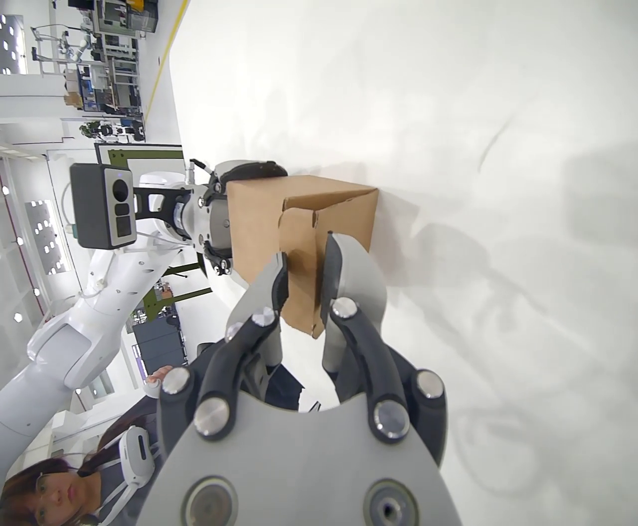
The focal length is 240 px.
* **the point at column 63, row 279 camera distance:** 190in
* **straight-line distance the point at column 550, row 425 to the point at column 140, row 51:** 227in
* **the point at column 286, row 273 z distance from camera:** 4in
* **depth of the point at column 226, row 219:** 9in
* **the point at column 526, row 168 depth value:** 4in
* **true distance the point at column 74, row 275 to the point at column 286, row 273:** 280in
